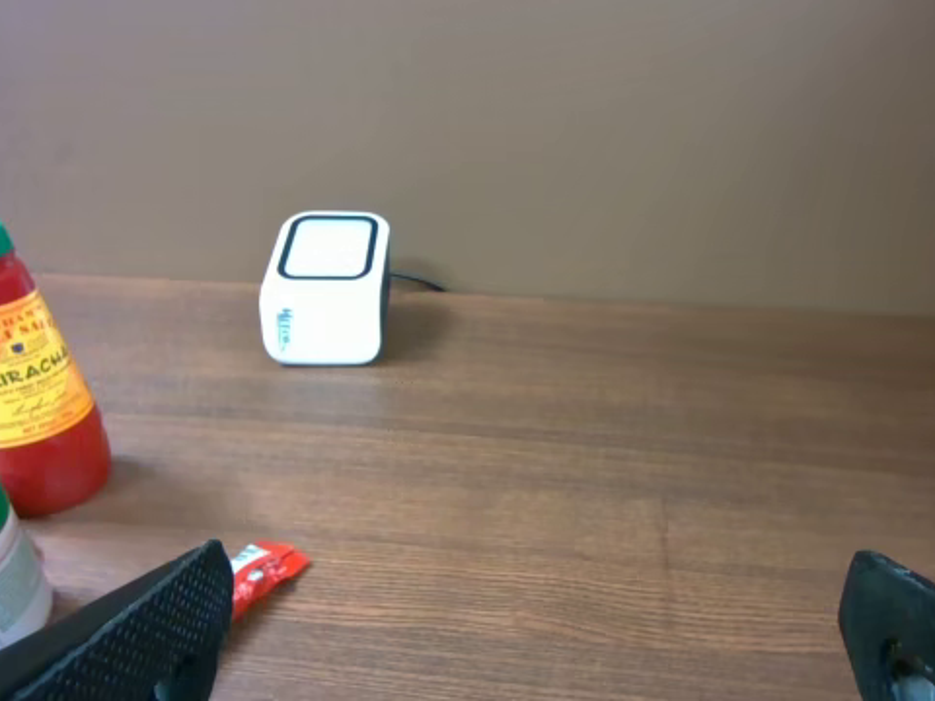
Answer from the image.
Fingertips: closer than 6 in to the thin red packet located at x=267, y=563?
No
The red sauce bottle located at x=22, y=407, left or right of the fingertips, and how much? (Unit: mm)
left: 256
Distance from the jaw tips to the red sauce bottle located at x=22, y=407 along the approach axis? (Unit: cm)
19.6
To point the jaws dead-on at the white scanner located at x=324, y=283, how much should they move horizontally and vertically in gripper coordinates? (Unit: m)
left: 0.163, down: 0.082
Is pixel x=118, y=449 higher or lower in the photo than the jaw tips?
Higher
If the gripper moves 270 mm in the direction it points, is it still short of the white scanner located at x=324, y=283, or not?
Yes
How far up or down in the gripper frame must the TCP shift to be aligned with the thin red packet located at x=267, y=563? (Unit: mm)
down: 150
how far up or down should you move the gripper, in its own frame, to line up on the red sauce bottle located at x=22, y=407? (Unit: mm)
down: 84
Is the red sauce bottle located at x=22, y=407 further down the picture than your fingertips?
No
